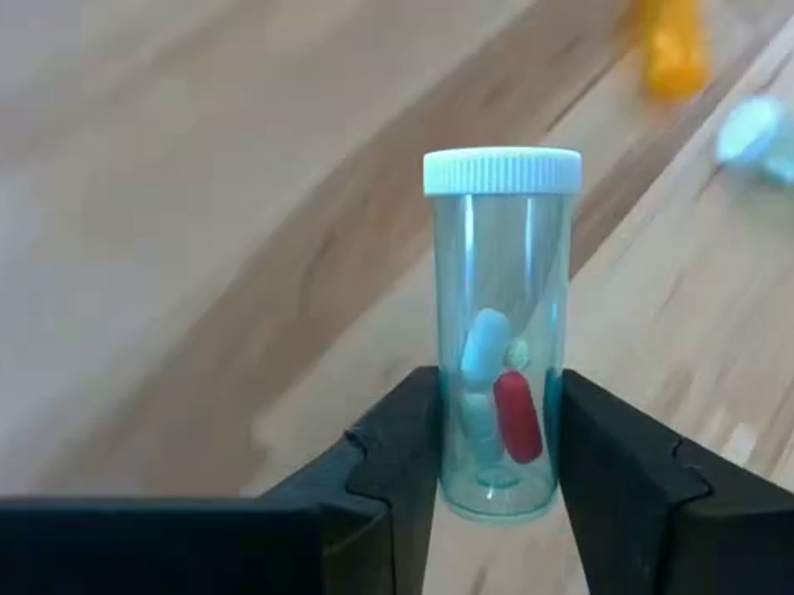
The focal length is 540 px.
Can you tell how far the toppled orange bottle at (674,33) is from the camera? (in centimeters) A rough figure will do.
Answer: 22cm, roughly.
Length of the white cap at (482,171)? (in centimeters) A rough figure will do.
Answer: close to 3cm
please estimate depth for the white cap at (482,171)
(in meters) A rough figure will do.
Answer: Around 0.09m.
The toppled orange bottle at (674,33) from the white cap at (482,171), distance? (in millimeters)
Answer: 183mm or so.
